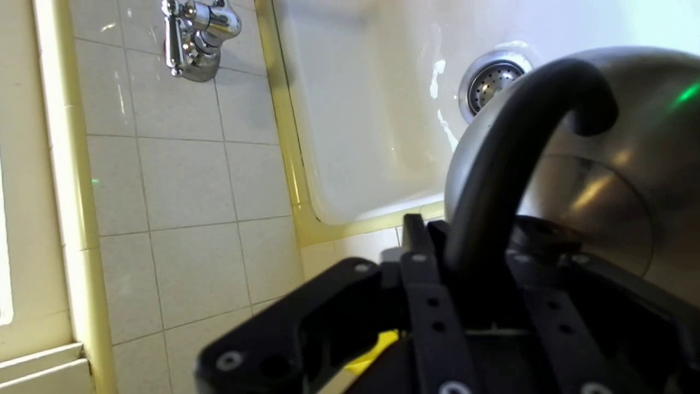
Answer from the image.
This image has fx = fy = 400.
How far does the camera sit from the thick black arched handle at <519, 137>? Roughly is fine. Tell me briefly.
Approximately 11 cm.
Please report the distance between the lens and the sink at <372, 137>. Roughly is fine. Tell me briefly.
I'd say 66 cm.
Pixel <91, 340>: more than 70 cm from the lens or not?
no
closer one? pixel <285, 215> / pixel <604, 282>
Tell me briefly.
The closer one is pixel <604, 282>.
